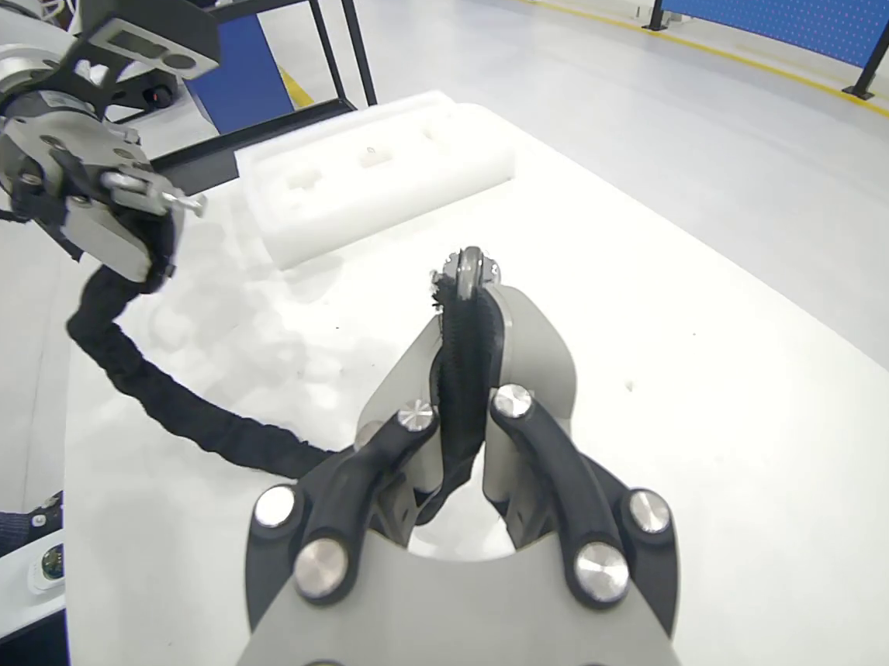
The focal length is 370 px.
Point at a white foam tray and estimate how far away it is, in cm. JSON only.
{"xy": [378, 167], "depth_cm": 44.2}
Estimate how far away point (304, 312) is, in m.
0.355
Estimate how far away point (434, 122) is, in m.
0.498
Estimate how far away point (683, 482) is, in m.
0.243
